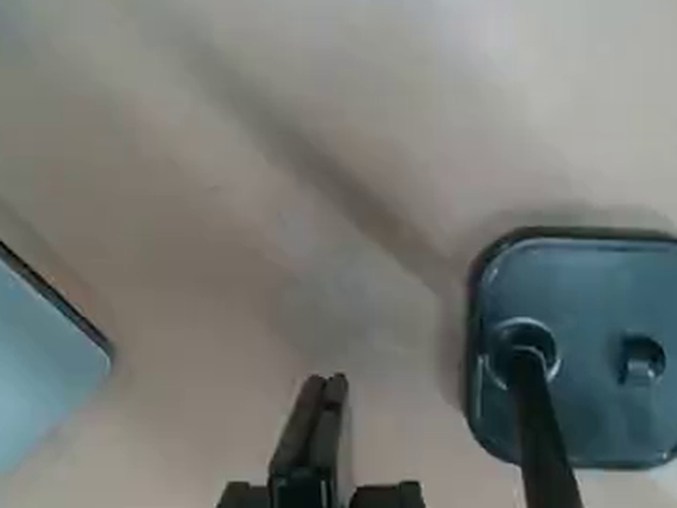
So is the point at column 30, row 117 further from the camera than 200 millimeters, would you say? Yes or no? Yes
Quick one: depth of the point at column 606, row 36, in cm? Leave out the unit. 32.4
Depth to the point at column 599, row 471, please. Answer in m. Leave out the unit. 0.393
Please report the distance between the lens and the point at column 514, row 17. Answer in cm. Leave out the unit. 32.6
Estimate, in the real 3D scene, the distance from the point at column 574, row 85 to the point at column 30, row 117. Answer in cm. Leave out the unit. 25.7
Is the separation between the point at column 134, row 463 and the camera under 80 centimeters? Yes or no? Yes
